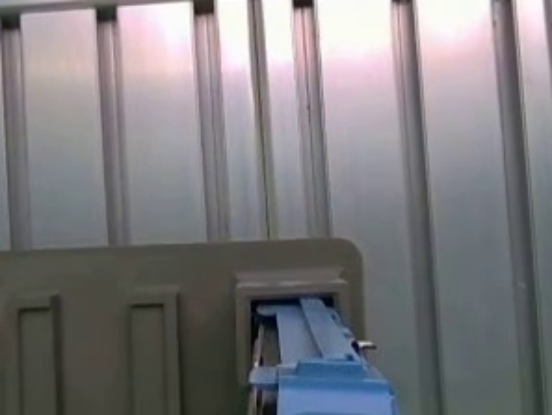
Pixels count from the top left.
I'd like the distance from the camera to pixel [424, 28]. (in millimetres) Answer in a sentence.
From where the picture was taken, pixel [424, 28] is about 292 millimetres away.
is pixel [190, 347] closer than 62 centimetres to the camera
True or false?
True.
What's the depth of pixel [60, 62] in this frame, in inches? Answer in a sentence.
The range from the camera to pixel [60, 62] is 11.5 inches.
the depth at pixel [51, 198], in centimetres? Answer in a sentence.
Pixel [51, 198] sits 29.1 centimetres from the camera.
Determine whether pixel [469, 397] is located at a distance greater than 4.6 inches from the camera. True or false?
True.
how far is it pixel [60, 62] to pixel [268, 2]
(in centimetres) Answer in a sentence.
The vector from pixel [60, 62] to pixel [268, 2] has a length of 8.6 centimetres.
